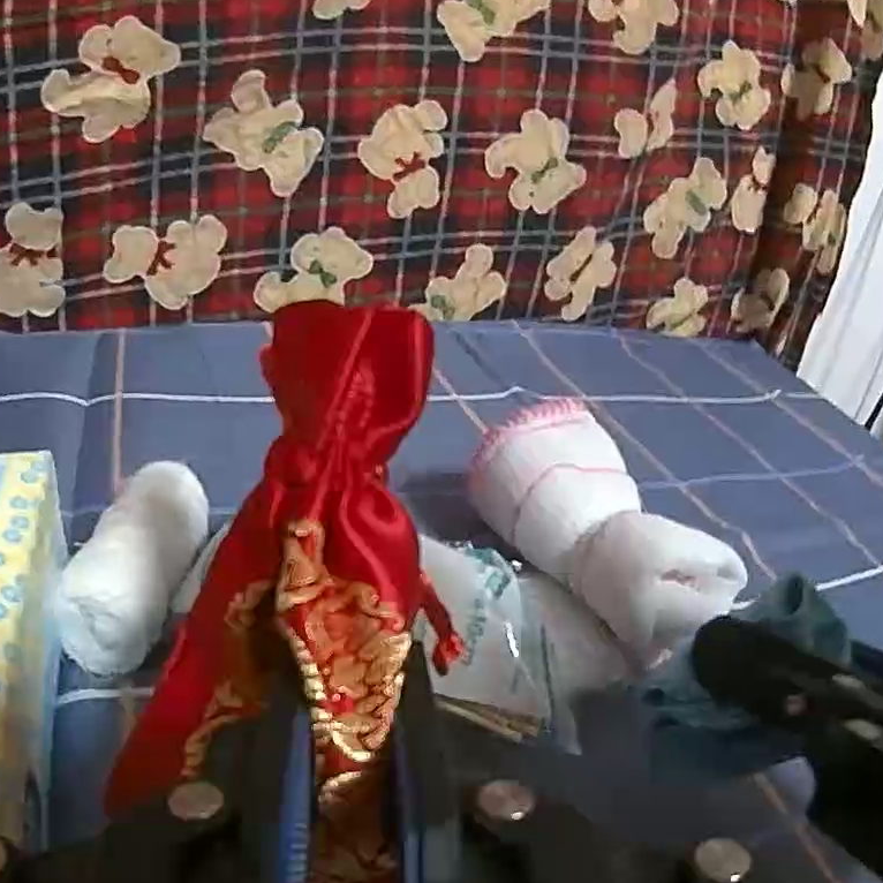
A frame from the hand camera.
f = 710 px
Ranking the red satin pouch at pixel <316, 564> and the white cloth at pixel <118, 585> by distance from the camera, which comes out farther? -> The white cloth
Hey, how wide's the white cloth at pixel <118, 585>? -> ~0.028 metres
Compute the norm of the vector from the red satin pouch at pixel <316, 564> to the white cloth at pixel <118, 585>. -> ~0.093 metres
